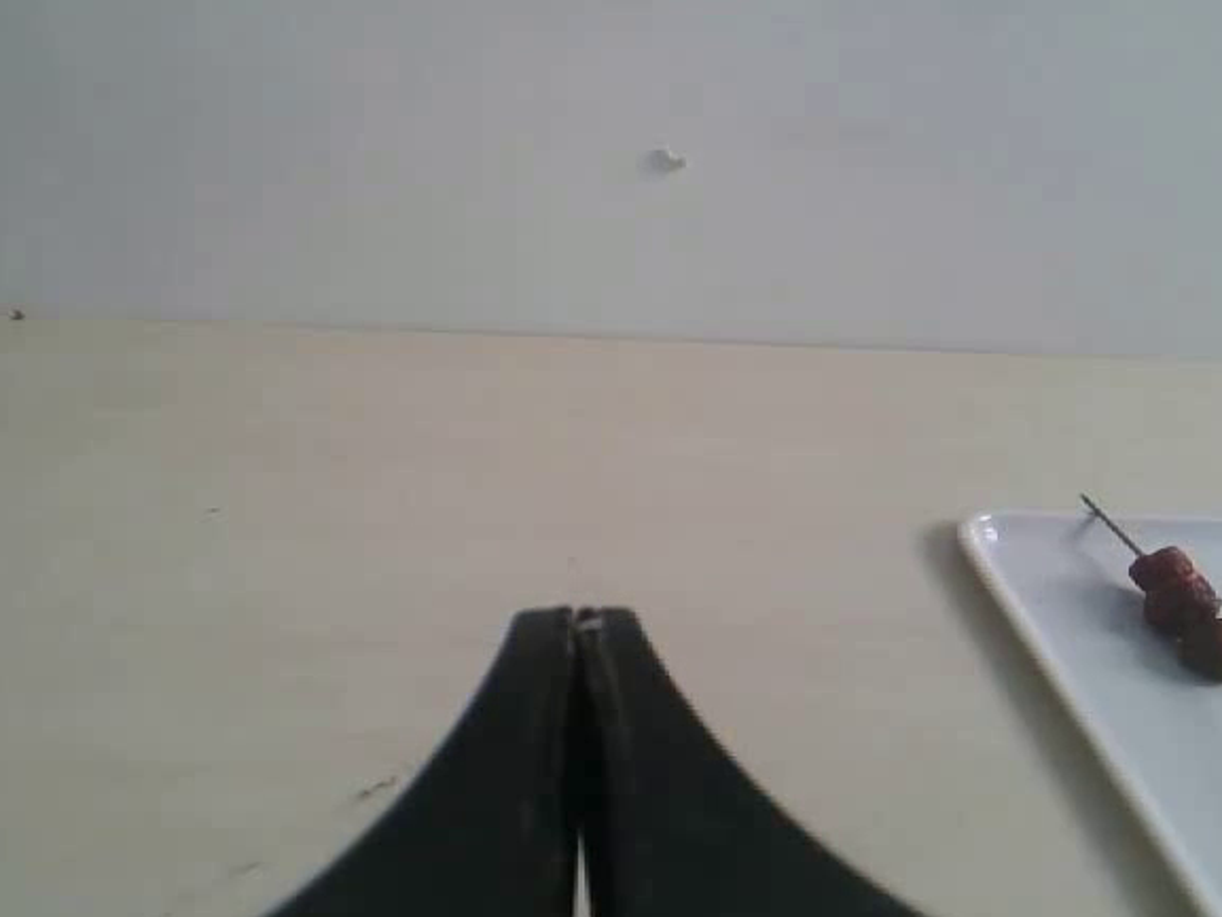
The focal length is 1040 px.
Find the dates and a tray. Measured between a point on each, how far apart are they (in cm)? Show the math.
Dates: at (1187, 606), depth ≈ 47.3 cm
Tray: at (1098, 646), depth ≈ 47.3 cm
Offset in the image plane ≈ 4.4 cm
Depth offset = 47.3 - 47.3 = 0.0 cm
Distance = sqrt(offset in the image plane^2 + depth offset^2) = sqrt(4.4^2 + 0.0^2) = 4.4 cm
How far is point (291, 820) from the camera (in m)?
0.36
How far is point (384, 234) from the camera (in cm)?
64.9
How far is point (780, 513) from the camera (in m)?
0.55
